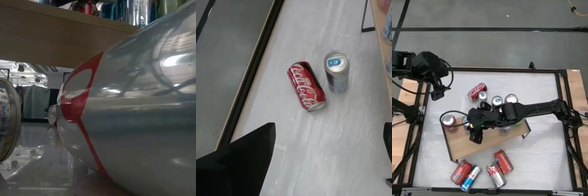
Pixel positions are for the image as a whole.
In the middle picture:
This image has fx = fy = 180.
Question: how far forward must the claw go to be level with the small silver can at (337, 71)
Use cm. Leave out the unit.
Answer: 25

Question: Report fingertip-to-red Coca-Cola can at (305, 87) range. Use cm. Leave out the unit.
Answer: 32

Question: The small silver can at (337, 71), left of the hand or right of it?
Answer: right

